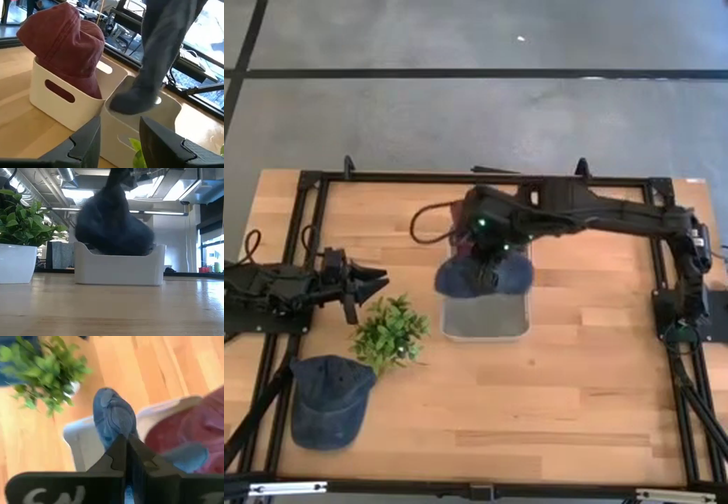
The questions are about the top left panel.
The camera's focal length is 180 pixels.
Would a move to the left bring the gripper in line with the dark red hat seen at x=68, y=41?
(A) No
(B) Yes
(B) Yes

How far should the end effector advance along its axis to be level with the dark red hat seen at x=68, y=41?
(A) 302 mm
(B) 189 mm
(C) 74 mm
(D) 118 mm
(B) 189 mm

